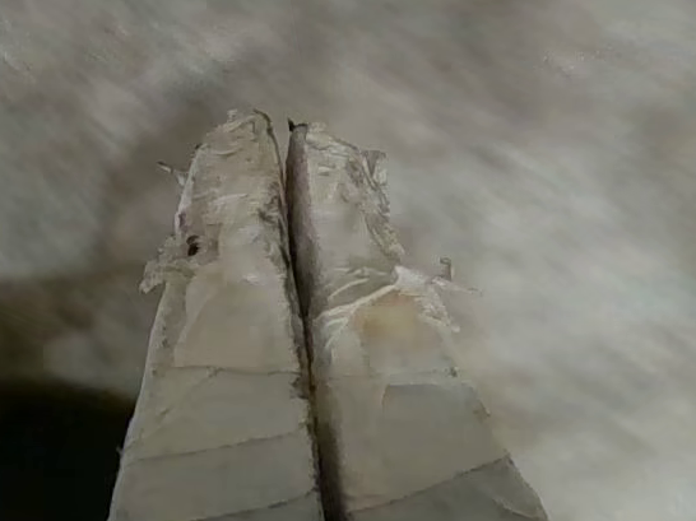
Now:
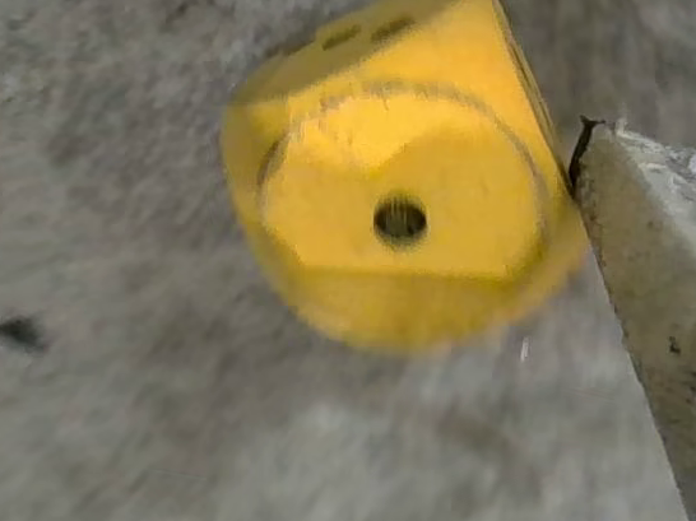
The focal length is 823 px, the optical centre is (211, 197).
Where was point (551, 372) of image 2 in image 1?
out of view
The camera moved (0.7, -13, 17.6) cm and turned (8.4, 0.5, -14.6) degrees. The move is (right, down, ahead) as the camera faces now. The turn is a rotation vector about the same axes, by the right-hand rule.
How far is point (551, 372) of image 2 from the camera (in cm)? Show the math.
Same point in image 1: out of view, so can't triangulate
Depth ≈ 19.4 cm
